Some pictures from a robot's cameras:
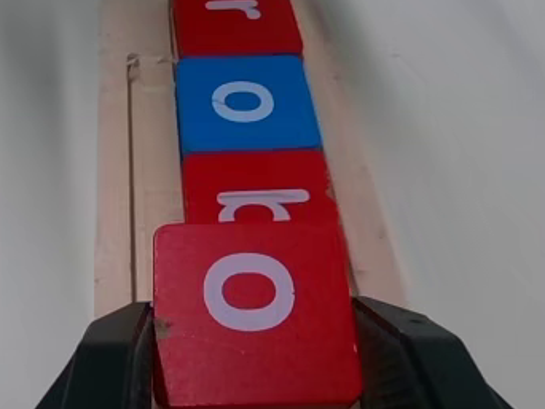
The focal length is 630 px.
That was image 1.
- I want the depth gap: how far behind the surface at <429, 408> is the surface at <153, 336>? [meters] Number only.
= 0.021
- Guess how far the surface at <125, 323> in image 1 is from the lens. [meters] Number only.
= 0.087
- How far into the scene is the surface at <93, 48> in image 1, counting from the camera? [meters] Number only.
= 0.171
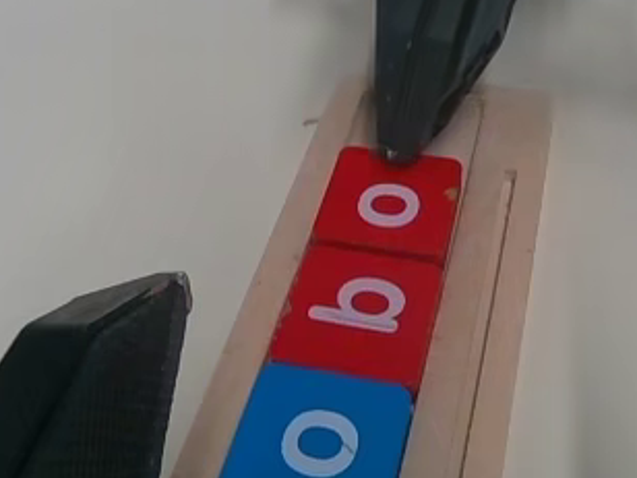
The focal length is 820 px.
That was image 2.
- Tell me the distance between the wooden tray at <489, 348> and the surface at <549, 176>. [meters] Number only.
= 0.068
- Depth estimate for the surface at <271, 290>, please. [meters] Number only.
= 0.174
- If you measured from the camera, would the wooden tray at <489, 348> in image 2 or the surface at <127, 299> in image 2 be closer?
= surface at <127, 299> in image 2
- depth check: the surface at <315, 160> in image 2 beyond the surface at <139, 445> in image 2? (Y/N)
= Y
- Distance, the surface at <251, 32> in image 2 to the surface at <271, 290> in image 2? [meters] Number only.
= 0.110
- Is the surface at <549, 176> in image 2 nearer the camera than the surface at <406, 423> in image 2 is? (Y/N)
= N
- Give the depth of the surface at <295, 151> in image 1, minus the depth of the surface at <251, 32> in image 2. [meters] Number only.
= -0.123
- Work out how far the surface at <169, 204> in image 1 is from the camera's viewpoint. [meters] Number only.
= 0.129
